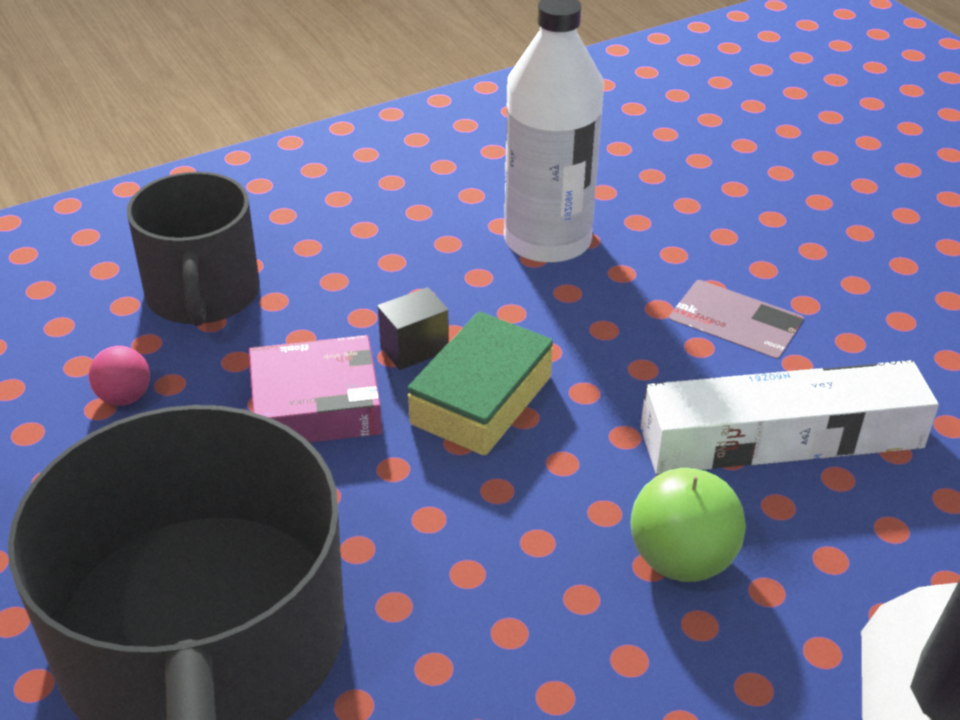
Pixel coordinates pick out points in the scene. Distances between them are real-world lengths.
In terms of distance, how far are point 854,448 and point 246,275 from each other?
443 mm

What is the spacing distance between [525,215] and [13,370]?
1.269 feet

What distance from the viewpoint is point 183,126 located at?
9.538 feet

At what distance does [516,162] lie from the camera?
953 mm

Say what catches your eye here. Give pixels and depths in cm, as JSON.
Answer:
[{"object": "sponge", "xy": [480, 382], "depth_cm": 84.3}, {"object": "box", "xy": [787, 416], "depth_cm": 81.2}]

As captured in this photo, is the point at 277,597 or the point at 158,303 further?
the point at 158,303

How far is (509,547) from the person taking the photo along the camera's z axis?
784 millimetres

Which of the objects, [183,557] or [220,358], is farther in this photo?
[220,358]

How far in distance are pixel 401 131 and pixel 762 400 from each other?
1.516 ft

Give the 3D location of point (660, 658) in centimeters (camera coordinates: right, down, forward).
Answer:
(10.2, 16.8, 72.4)

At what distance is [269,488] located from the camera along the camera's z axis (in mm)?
767

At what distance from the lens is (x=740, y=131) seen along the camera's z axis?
114.2 cm

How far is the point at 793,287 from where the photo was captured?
97.6 centimetres

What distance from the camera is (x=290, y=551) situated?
77.5 centimetres

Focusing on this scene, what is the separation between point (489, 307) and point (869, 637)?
0.45 m

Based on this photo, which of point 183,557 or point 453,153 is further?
point 453,153

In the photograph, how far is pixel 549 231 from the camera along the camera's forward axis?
3.209 feet

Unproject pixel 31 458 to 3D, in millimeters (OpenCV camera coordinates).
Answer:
(-292, 64, 837)
